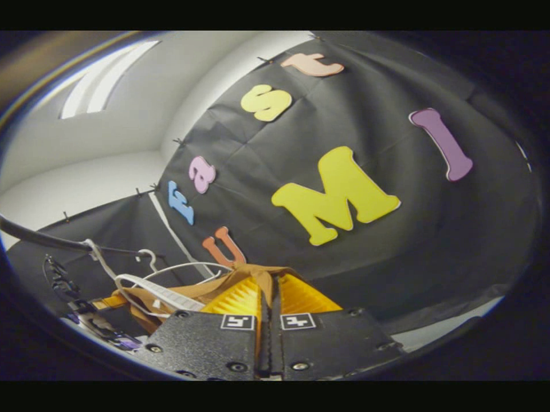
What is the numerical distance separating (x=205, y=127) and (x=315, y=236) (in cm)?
72.9

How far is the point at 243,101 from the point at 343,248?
74.2cm

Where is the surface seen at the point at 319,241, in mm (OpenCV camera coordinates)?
(158, 139, 591)

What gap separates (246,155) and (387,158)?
491mm

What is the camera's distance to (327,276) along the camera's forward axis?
0.60m

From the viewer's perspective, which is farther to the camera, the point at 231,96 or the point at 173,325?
the point at 231,96

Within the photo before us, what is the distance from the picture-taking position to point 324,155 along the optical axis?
0.48m

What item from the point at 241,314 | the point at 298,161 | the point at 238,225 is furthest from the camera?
the point at 238,225

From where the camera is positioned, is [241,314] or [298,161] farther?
[298,161]

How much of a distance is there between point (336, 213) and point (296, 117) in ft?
1.24

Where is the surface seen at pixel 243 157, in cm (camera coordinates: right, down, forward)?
(-12.0, -21.6, 63.8)

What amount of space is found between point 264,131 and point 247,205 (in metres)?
0.33

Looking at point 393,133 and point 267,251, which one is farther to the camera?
point 267,251

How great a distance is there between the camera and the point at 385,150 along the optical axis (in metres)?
0.38

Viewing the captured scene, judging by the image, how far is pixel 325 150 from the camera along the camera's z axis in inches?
18.78

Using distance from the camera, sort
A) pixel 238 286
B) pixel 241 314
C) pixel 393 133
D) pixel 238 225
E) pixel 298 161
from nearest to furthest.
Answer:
pixel 241 314 → pixel 238 286 → pixel 393 133 → pixel 298 161 → pixel 238 225

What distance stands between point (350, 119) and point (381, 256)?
19.81 inches

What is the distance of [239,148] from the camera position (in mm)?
636

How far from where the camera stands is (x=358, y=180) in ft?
1.49

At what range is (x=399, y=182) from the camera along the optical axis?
381 millimetres

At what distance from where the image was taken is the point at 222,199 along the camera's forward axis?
2.514ft

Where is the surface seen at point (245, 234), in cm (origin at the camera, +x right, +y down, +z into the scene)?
(-13.2, 14.3, 76.5)

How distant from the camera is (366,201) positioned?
460 millimetres
